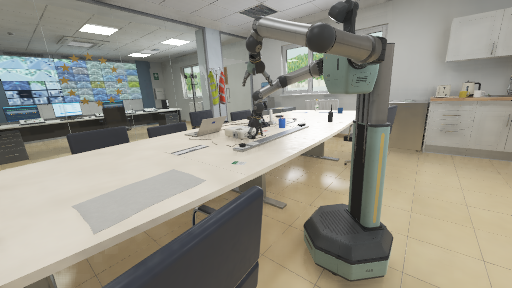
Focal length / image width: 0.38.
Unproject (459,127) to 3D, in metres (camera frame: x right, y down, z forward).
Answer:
(3.083, -0.250, 3.102)

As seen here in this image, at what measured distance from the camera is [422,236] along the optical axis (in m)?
1.581

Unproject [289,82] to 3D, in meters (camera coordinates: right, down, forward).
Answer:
(0.252, -0.463, 1.543)

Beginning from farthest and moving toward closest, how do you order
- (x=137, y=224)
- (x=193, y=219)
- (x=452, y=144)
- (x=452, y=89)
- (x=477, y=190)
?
(x=452, y=89) > (x=452, y=144) > (x=477, y=190) > (x=193, y=219) > (x=137, y=224)

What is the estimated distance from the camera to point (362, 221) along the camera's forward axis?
4.353 ft

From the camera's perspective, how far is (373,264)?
3.879 feet

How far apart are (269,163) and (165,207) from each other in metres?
0.606

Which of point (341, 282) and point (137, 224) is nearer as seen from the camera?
point (137, 224)

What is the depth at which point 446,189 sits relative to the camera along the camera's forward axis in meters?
2.249

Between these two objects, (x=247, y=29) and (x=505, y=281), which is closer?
(x=505, y=281)

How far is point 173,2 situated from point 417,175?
4389 mm

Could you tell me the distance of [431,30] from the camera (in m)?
3.455

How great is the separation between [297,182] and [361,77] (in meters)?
1.778

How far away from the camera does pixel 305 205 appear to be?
2.088 m

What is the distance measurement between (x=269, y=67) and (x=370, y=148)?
192.63 inches

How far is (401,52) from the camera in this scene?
3.766m

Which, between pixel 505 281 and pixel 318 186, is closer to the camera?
pixel 505 281

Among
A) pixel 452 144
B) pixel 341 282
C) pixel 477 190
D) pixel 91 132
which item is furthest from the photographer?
pixel 452 144

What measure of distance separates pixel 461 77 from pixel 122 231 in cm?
485.8

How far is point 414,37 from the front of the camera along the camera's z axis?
11.838 feet

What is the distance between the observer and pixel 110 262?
1.493 meters

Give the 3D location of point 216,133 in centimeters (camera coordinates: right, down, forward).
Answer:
(-42.1, -11.2, 218.1)

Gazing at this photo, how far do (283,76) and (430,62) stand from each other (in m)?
3.566
